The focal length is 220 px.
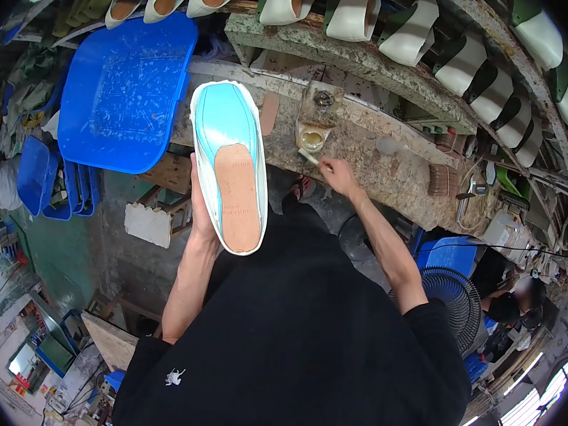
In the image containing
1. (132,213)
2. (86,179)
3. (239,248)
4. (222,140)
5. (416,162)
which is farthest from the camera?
(86,179)

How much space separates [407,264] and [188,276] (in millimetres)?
418

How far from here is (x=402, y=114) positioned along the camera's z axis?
634mm

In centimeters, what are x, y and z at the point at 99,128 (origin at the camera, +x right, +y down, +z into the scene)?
(-75.3, -35.2, 60.7)

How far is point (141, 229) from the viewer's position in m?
1.032

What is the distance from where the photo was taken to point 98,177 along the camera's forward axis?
51.14 inches

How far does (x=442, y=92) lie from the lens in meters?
0.365

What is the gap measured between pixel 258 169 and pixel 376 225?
323 millimetres

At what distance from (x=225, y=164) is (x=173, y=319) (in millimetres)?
300

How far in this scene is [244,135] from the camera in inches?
10.40

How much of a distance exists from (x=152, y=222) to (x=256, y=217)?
3.243ft

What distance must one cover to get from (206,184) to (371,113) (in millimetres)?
624

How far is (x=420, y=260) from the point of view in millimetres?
1101

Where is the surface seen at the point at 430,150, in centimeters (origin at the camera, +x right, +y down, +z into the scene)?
(56.6, -24.0, 68.0)

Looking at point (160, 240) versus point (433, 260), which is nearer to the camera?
point (160, 240)

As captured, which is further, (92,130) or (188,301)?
(92,130)

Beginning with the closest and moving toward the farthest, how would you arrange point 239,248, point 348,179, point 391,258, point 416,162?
point 239,248, point 391,258, point 348,179, point 416,162

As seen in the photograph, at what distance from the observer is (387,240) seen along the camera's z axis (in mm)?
443

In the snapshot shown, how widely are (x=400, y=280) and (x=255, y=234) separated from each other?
30.7cm

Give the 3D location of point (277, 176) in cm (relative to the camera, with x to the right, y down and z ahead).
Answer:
(-4.4, -23.5, 139.5)

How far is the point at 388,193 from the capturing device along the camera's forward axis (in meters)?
0.731

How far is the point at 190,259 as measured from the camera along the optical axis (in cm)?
31.4

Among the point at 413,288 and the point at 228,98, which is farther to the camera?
the point at 413,288
